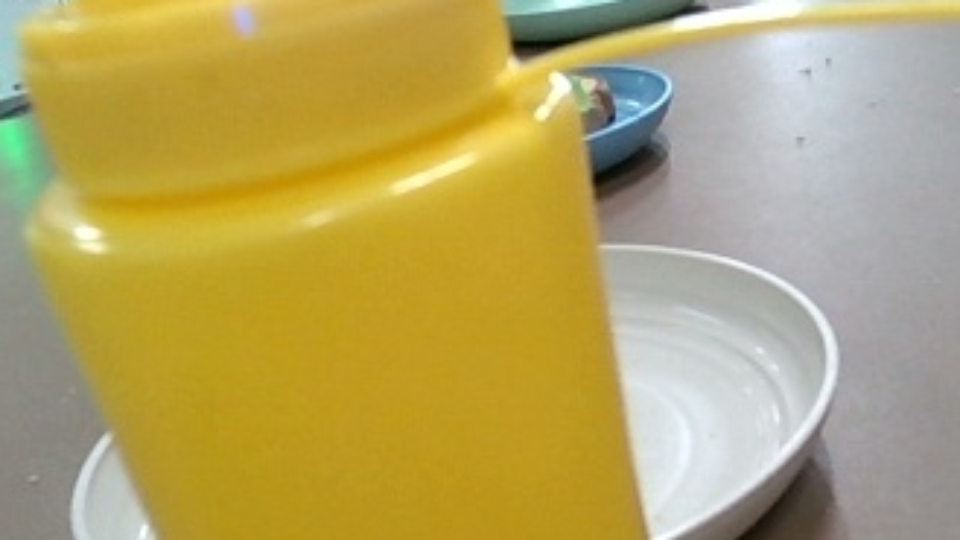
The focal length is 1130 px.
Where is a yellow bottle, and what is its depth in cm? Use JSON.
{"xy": [313, 232], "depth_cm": 7.6}
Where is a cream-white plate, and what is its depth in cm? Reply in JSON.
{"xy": [728, 354], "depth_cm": 32.1}
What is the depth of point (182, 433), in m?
0.08
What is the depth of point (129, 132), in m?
0.07
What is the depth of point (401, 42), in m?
0.08
